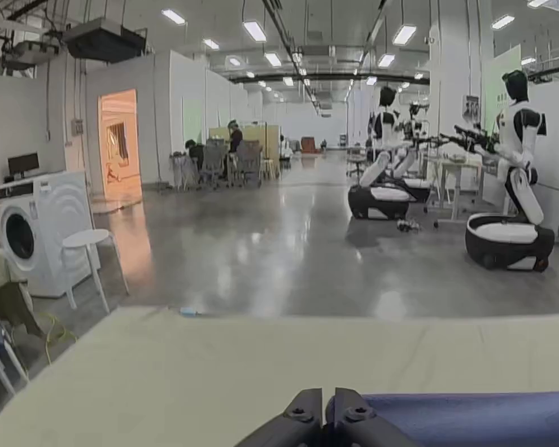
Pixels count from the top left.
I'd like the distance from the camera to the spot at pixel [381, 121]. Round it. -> Approx. 334 cm
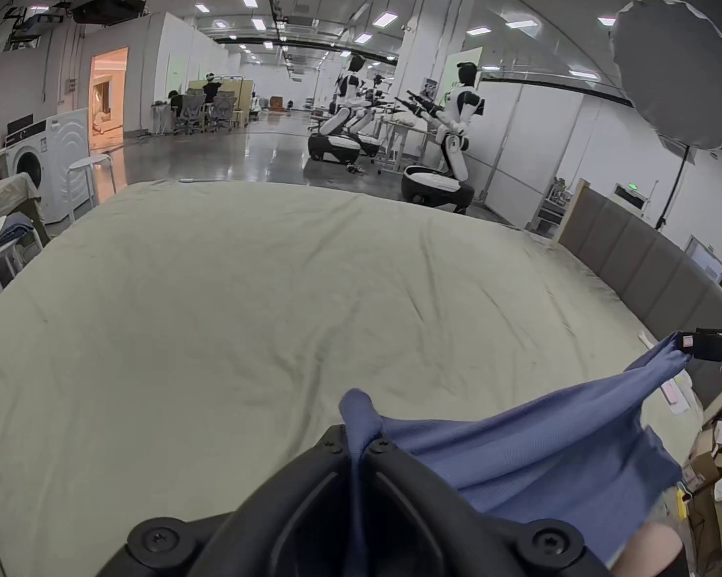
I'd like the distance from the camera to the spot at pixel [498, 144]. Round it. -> Approx. 311 cm
